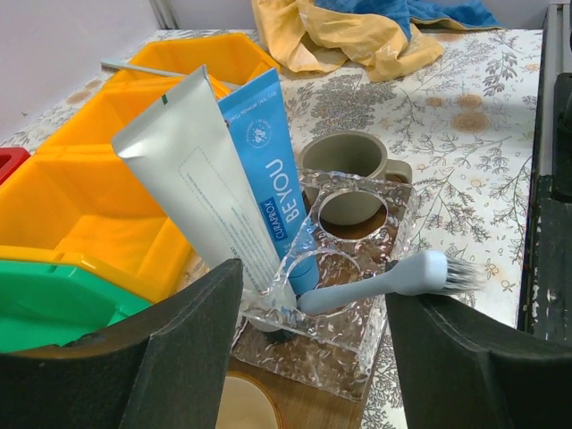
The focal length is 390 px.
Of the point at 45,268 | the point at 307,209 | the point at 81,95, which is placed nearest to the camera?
the point at 307,209

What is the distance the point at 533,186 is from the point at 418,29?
0.350 metres

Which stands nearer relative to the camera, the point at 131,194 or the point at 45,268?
the point at 45,268

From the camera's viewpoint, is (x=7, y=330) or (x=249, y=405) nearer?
(x=249, y=405)

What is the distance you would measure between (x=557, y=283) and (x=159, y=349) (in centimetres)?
28.5

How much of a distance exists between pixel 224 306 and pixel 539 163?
1.126 ft

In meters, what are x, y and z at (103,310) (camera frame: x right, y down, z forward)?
(-0.133, 0.071, 0.293)

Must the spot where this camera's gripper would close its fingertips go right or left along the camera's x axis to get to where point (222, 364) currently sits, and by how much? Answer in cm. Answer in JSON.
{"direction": "left", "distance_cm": 3.1}

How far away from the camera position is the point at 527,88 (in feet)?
1.371

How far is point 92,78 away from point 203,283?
0.741 metres

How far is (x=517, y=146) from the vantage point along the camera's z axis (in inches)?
14.20

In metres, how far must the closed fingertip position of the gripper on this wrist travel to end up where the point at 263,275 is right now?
0.057

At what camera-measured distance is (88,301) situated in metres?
0.285

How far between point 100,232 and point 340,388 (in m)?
0.300

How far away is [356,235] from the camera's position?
29.5 cm

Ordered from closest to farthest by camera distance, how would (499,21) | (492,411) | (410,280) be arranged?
1. (492,411)
2. (410,280)
3. (499,21)

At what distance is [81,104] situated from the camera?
643 mm

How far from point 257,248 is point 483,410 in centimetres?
13.9

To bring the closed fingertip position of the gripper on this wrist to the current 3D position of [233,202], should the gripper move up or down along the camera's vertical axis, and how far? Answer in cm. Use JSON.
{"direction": "up", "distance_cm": 2.6}

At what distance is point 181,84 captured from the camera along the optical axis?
0.479 ft

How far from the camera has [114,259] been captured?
0.377 m

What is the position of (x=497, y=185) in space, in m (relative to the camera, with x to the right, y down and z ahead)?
(0.193, -0.026, 0.333)

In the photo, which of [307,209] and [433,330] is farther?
[307,209]

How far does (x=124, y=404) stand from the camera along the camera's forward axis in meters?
0.064

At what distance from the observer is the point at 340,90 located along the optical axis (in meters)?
0.500

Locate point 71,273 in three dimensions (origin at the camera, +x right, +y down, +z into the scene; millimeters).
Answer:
(-142, 40, 268)

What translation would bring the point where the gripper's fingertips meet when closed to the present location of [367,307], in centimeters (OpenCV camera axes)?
(2.5, 2.1, 1.9)
